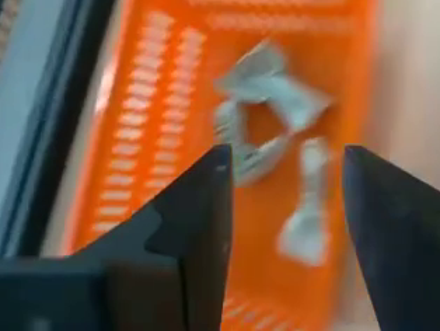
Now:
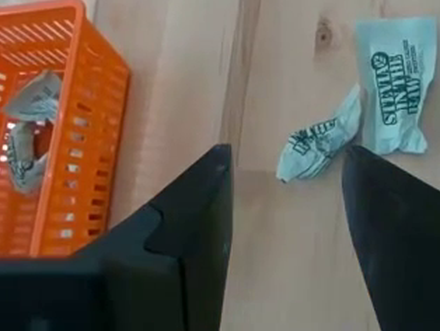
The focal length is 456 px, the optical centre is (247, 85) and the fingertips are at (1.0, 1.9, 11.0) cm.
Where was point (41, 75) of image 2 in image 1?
[262, 43]
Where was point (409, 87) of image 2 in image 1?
out of view
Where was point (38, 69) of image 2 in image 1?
[257, 35]
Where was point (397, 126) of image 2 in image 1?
out of view
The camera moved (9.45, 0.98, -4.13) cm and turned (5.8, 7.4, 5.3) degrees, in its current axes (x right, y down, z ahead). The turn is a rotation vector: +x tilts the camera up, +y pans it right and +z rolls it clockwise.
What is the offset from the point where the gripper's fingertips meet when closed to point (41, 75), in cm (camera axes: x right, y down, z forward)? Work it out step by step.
Match in image 1: (262, 43)
Lens distortion: small
With the camera's turn undone = (262, 43) rotated by (-5.8, -7.4, -5.3) degrees = (201, 91)
Disparity in x = 201 - 41 = 160 px
Pixels from centre = 201 - 247 = -46 px
Depth = (focal length × move right - pixels from centre × move ahead) / disparity = (456 × 9.45 - (-46) × (-4.13)) / 160 = (4309.2 - 189.98) / 160 = 4119.22 / 160 = 25.7 cm
Right of the camera = (x - centre x) × depth / focal length = (41 - 247) × 25.7 / 456 = -11.6 cm
Down from the camera = (y - centre y) × depth / focal length = (75 - 85) × 25.7 / 456 = -0.6 cm
Offset = (right, down, depth) - fingertips = (-11.6, -0.6, 25.7) - (1.0, 1.9, 11.0) = (-12.6, -2.5, 14.7) cm
Would the fingertips close on that exact spot? no
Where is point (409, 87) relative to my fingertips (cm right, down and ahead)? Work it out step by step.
Match in image 1: out of view, so can't triangulate
Depth by eye ≈ 19.0 cm
Right of the camera = (x - centre x) × depth / focal length = (409 - 247) × 19.0 / 456 = 6.8 cm
Down from the camera = (y - centre y) × depth / focal length = (87 - 85) × 19.0 / 456 = 0.1 cm
Offset = (right, down, depth) - fingertips = (6.8, 0.1, 19.0) - (1.0, 1.9, 11.0) = (5.8, -1.8, 8.0) cm
Would the fingertips close on that exact spot? no
